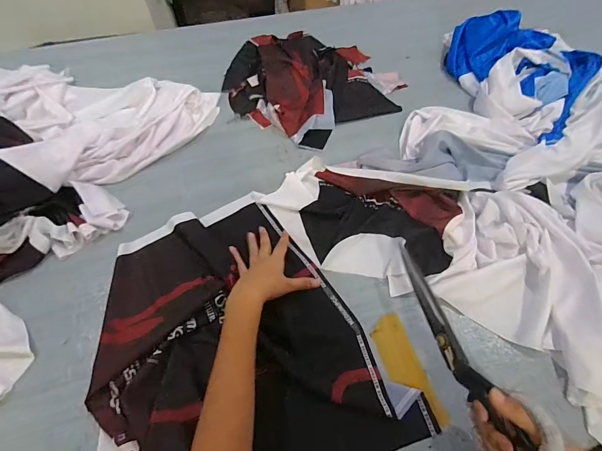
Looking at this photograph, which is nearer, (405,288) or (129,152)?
(405,288)

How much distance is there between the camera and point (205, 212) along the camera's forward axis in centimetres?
60.4

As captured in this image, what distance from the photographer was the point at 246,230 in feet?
1.903

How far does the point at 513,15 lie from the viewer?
886 millimetres

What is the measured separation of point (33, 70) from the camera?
2.684 ft

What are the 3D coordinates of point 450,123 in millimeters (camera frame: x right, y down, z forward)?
(323, -218, 700)

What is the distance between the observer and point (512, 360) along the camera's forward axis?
430mm

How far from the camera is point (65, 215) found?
1.952 ft

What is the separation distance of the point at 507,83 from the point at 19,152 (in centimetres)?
96.1

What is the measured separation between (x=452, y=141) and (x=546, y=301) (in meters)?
0.328

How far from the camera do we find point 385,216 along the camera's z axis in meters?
0.582

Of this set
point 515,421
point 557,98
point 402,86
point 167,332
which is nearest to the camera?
point 515,421

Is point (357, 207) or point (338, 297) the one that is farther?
point (357, 207)

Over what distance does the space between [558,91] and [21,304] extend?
1.064 m

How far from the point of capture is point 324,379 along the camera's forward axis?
42.8 centimetres

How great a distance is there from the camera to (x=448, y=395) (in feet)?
1.360

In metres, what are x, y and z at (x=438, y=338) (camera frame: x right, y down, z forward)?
(0.167, 0.137, 0.397)

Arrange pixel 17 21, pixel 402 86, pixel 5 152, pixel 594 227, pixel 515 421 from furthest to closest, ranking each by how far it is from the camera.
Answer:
pixel 17 21, pixel 402 86, pixel 5 152, pixel 594 227, pixel 515 421

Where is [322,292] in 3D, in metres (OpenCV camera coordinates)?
(0.033, 0.101, 0.504)

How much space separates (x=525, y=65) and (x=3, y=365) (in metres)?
1.114

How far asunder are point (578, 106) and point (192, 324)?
2.824ft

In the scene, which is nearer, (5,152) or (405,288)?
(405,288)

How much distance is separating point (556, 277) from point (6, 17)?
1.692 m
